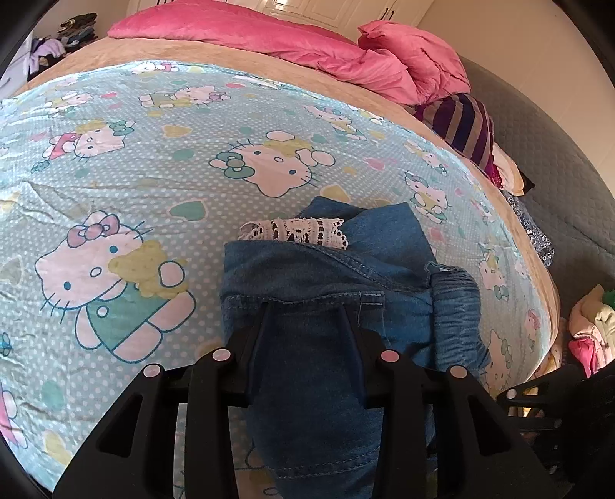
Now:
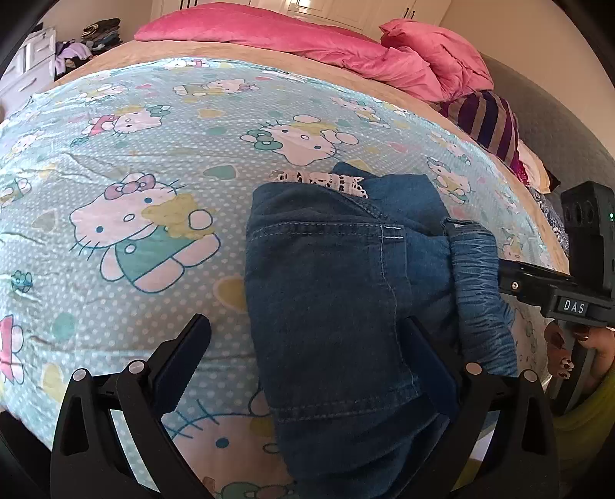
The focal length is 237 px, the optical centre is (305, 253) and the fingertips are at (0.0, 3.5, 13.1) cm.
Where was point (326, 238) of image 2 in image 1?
[306, 311]
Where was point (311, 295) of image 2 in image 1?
[296, 370]
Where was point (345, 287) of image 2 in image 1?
[327, 361]
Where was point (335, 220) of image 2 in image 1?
[314, 295]
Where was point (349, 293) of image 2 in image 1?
[331, 366]
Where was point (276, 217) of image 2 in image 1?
[253, 290]
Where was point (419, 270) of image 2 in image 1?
[399, 332]
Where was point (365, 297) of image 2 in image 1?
[346, 368]
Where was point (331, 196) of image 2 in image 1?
[311, 255]
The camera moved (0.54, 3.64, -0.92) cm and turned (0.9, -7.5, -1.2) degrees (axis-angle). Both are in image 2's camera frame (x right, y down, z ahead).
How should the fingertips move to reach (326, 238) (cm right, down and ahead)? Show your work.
In image 1: (306, 311)
Lens distortion: small
Corrected for the turn = (306, 311) rotated by (-0.9, 7.5, 1.2) degrees = (336, 316)
Shift in y = 316 - 238 = 78 px
Pixels from centre = 316 - 253 = 63 px
Depth = (focal length × move down - pixels from centre × move ahead) / shift = (237 × 3.64 - 63 × (-0.92)) / 78 = (862.68 - (-57.96)) / 78 = 920.64 / 78 = 11.8 cm
Right of the camera = (x - centre x) × depth / focal length = (326 - 305) × 11.8 / 237 = 1.0 cm
Down from the camera = (y - centre y) × depth / focal length = (238 - 253) × 11.8 / 237 = -0.7 cm
From the fingertips = (right, down, depth) - fingertips = (1.0, -0.7, 11.8) - (0.0, 3.5, 13.1) = (1.0, -4.2, -1.3) cm
Is that point where the fingertips would close? no
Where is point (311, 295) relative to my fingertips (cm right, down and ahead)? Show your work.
In image 1: (296, 370)
Lens distortion: too large to triangulate
Depth ≈ 11.1 cm
Right of the camera = (x - centre x) × depth / focal length = (311 - 305) × 11.1 / 237 = 0.3 cm
Down from the camera = (y - centre y) × depth / focal length = (295 - 253) × 11.1 / 237 = 2.0 cm
From the fingertips = (right, down, depth) - fingertips = (0.3, 2.0, 11.1) - (0.0, 3.5, 13.1) = (0.3, -1.5, -2.0) cm
Is that point where the fingertips would close? no
